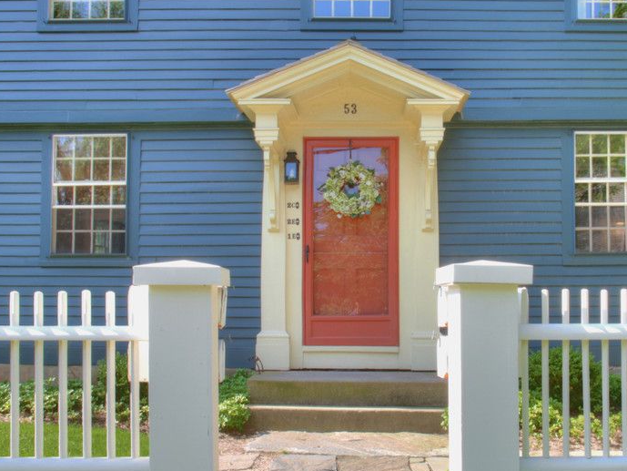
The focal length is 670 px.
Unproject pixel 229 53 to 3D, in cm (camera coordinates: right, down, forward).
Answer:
(-88, -192, 715)

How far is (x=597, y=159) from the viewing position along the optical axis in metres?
6.88

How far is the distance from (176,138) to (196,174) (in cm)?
43

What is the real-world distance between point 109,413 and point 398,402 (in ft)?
9.99

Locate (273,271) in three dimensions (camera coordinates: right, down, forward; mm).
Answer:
(-404, 362, 6835)

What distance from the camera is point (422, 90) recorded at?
20.2 ft

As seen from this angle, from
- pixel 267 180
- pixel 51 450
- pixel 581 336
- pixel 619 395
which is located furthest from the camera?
pixel 267 180

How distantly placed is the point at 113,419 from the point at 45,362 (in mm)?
4263

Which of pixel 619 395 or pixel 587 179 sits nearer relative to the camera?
pixel 619 395

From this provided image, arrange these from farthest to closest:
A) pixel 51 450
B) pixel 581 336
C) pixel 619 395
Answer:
1. pixel 619 395
2. pixel 51 450
3. pixel 581 336

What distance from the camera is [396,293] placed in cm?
675

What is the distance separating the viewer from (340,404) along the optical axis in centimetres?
584

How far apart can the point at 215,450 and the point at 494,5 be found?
18.5 ft

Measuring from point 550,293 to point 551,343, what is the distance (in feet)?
1.68

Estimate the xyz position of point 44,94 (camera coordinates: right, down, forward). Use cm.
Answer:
(-284, -149, 725)

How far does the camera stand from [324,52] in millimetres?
6221

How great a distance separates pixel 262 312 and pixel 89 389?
3.53m

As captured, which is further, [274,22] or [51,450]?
[274,22]

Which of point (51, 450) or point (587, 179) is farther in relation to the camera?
point (587, 179)

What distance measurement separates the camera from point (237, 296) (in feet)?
22.7

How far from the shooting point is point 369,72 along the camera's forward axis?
627cm

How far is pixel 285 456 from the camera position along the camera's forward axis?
185 inches

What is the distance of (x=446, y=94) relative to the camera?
20.0 feet
